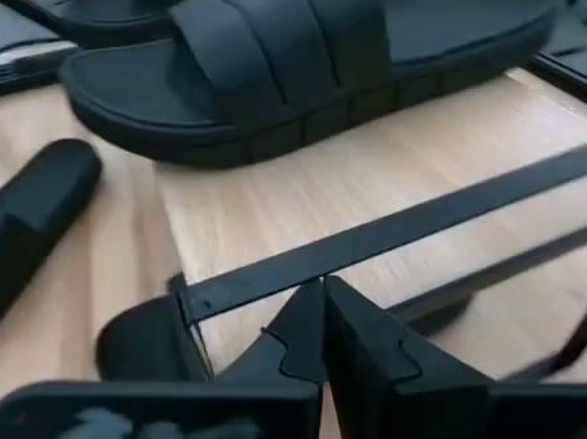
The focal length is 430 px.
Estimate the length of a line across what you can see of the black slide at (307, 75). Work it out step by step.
Actual span: about 22.8 cm
Edges: (62, 75), (494, 75)
Span in the image = 494 - 62 = 432 px
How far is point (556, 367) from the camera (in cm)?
26.0
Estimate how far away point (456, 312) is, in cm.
29.2
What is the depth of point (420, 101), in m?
0.223
